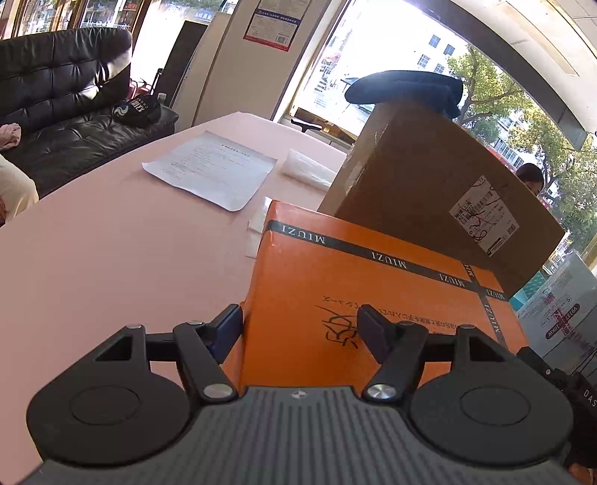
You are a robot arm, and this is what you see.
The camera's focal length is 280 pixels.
[request] What's the depth of the point at x=283, y=318 in this frame?
[reply] 13.8 cm
[request] the point at x=146, y=270 or the point at x=227, y=326 nearer to camera
[reply] The point at x=227, y=326
[request] How far away from the viewer does the point at x=468, y=371 sit?
[reply] 6.1 cm
[request] Where along the depth axis is the point at x=145, y=353, counting from the camera?
[reply] 7.5 cm
